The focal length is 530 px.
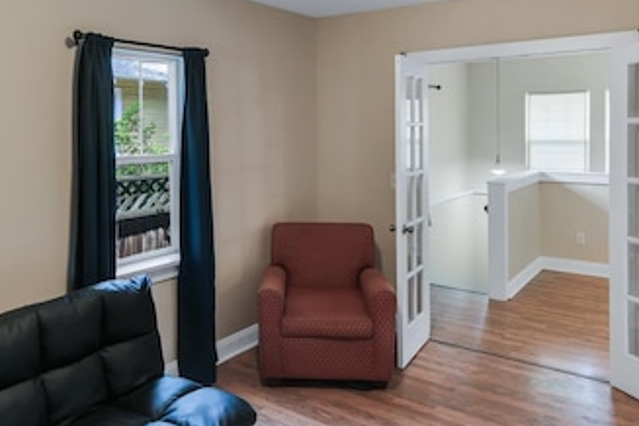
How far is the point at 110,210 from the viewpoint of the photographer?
2765 millimetres

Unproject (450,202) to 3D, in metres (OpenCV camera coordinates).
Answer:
(1.28, -0.14, 5.53)

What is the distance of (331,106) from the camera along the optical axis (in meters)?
4.40

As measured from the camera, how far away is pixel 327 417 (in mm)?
3181

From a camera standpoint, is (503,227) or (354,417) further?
(503,227)

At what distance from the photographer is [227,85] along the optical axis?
3562 mm

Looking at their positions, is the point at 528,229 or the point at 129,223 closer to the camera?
the point at 129,223

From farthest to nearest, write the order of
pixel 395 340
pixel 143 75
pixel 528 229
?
pixel 528 229
pixel 395 340
pixel 143 75

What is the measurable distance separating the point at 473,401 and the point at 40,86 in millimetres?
2979

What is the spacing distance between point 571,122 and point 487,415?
12.9ft

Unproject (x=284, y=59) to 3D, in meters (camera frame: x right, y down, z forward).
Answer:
(-0.28, -1.21, 4.05)

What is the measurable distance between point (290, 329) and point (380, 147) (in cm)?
163

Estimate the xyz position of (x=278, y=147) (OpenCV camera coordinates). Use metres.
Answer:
(-0.33, -0.52, 4.08)

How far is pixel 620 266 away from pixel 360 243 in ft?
5.20

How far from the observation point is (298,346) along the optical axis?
11.2 ft

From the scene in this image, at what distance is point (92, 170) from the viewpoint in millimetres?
2632

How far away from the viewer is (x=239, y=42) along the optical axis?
142 inches

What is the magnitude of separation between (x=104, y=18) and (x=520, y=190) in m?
4.34

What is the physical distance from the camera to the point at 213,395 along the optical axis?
235 centimetres

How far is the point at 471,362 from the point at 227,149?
2.21 m

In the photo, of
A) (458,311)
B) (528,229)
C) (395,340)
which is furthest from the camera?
(528,229)

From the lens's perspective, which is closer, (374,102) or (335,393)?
(335,393)

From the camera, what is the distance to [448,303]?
5.19 metres
